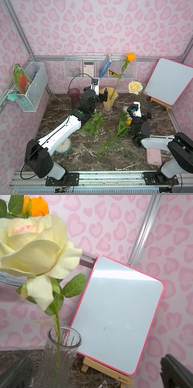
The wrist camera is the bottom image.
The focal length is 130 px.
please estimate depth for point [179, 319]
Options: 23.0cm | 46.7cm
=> 46.7cm
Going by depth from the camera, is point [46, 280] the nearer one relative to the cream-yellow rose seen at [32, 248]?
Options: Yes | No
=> No
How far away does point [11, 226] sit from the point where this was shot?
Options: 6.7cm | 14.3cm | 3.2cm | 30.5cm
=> 14.3cm
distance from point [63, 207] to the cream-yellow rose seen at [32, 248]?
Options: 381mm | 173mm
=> 381mm
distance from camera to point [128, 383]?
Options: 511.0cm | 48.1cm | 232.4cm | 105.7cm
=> 48.1cm
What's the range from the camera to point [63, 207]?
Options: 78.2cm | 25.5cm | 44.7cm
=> 44.7cm
